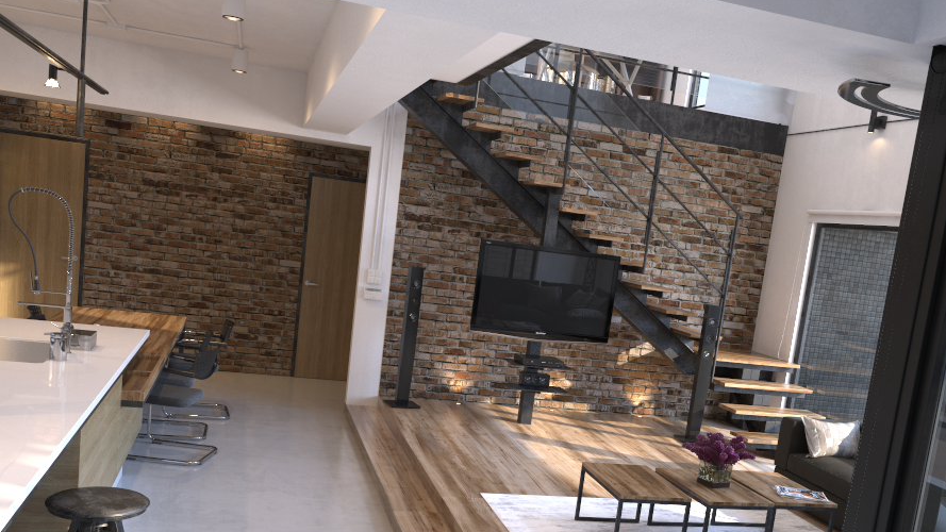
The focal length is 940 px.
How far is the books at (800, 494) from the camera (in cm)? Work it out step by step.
Opposite edges: (775, 490), (826, 497)
Real size ~ 29.3 cm
Apparent size = sqrt((826 - 775)**2 + (497 - 490)**2) = 51 px
Depth = focal length * real size / apparent size = 940 * 29.3 / 51 = 540.0 cm
